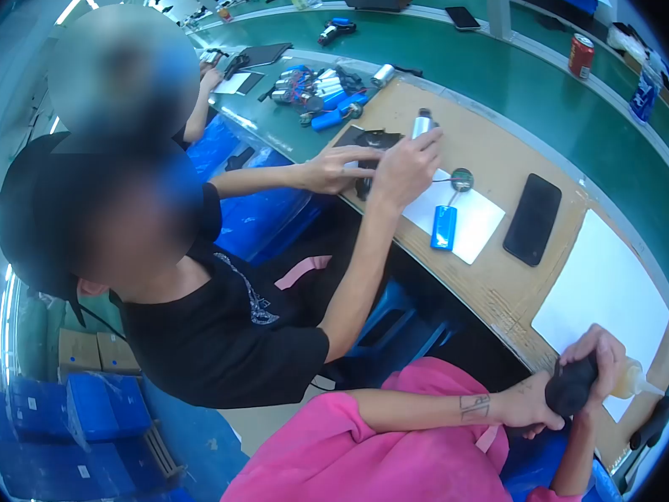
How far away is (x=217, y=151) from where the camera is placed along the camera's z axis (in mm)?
882

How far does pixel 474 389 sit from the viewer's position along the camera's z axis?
36.9cm

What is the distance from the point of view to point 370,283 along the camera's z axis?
0.369 meters

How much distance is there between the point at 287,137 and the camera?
585 mm

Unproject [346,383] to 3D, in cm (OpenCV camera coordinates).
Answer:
(5.1, 51.3, 91.3)

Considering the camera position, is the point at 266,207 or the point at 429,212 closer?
the point at 429,212

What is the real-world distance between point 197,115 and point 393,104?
70.0 cm

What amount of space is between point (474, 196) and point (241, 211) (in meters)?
0.590

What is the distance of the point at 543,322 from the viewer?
0.914 ft

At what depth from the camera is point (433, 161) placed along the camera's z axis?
32.1cm

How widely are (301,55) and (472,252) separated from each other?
78.3 centimetres

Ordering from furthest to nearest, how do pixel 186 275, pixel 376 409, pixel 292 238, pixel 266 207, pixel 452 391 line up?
pixel 292 238 > pixel 266 207 > pixel 452 391 > pixel 186 275 > pixel 376 409

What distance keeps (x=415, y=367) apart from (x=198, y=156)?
964mm

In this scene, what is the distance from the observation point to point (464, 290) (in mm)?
350

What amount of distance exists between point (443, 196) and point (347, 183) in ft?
0.570

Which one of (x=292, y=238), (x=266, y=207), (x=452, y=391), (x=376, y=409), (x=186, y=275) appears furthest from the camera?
(x=292, y=238)

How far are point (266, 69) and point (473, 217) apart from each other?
2.694ft

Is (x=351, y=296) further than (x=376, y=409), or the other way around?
(x=351, y=296)

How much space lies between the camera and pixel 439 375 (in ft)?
1.323

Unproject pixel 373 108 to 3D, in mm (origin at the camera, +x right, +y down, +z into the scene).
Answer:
(86, -303, 488)

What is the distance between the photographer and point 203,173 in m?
0.904

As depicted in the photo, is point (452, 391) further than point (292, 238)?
No

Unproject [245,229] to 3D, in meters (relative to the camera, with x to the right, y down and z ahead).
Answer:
(-0.265, -0.064, 0.745)
